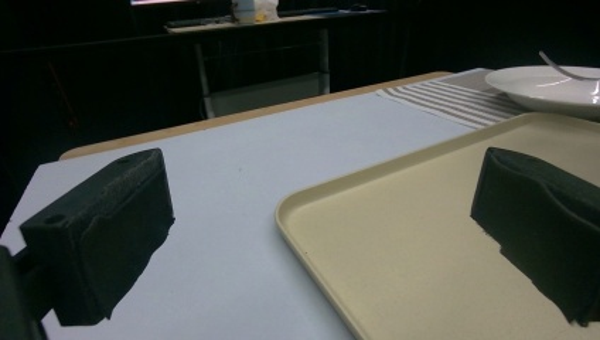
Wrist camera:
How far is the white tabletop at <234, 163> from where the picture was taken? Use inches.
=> Estimated at 13.7 inches.
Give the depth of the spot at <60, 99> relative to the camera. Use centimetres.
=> That's 138.0 centimetres.
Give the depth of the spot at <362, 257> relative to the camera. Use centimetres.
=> Close to 21.1 centimetres.
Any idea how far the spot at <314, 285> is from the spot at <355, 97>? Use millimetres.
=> Straight line: 415 millimetres.
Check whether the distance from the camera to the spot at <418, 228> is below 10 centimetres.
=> No.
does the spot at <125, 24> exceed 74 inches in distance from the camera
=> No.
